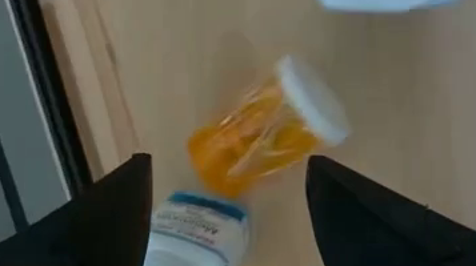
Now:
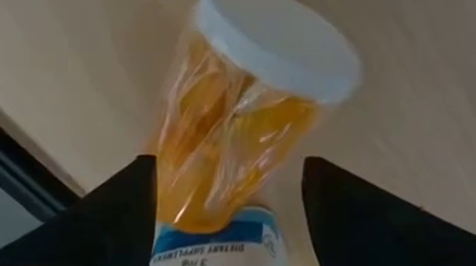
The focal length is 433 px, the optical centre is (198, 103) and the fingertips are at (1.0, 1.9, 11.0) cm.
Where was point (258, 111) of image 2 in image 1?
[287, 132]
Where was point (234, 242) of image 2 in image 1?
[224, 214]
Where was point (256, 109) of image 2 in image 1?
[287, 131]
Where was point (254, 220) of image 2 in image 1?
[239, 209]
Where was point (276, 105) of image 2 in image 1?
[300, 130]
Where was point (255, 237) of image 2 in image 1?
[238, 218]
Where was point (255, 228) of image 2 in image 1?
[239, 214]
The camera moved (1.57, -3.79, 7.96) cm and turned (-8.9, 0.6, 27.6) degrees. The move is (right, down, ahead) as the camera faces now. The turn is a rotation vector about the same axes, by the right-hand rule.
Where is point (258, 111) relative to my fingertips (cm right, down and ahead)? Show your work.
Same point in image 1: (287, 132)
Lens distortion: small
Corrected for the turn = (287, 132) rotated by (8.9, -0.6, -27.6) degrees = (271, 23)
Parallax in y = 23 − 111 = -88 px
Pixels from centre = 23 − 103 = -80 px
Depth = (focal length × move down − pixels from centre × move ahead) ÷ parallax = (433 × (-3.79) − (-80) × 7.96) ÷ (-88) = (-1641.07 − (-636.8)) ÷ (-88) = -1004.27 ÷ (-88) = 11.4 cm
Right of the camera = (x − centre x) × depth ÷ focal length = (258 − 198) × 11.4 ÷ 433 = 1.6 cm
Down from the camera = (y − centre y) × depth ÷ focal length = (111 − 103) × 11.4 ÷ 433 = 0.2 cm
Offset = (right, down, depth) − fingertips = (1.6, 0.2, 11.4) − (1.0, 1.9, 11.0) = (0.6, -1.7, 0.4) cm
If I closed now, would that point be between the fingertips? maybe
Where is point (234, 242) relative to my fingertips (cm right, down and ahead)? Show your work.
Same point in image 1: (224, 214)
Lens distortion: small
Corrected for the turn = (224, 214) rotated by (8.9, -0.6, -27.6) degrees = (251, 124)
Parallax in y = 124 − 242 = -118 px
Pixels from centre = 124 − 103 = 21 px
Depth = (focal length × move down − pixels from centre × move ahead) ÷ parallax = (433 × (-3.79) − 21 × 7.96) ÷ (-118) = (-1641.07 − 167.16) ÷ (-118) = -1808.23 ÷ (-118) = 15.3 cm
Right of the camera = (x − centre x) × depth ÷ focal length = (234 − 198) × 15.3 ÷ 433 = 1.3 cm
Down from the camera = (y − centre y) × depth ÷ focal length = (242 − 103) × 15.3 ÷ 433 = 4.9 cm
Offset = (right, down, depth) − fingertips = (1.3, 4.9, 15.3) − (1.0, 1.9, 11.0) = (0.3, 3.0, 4.3) cm
If I closed now, would that point be between the fingertips? no
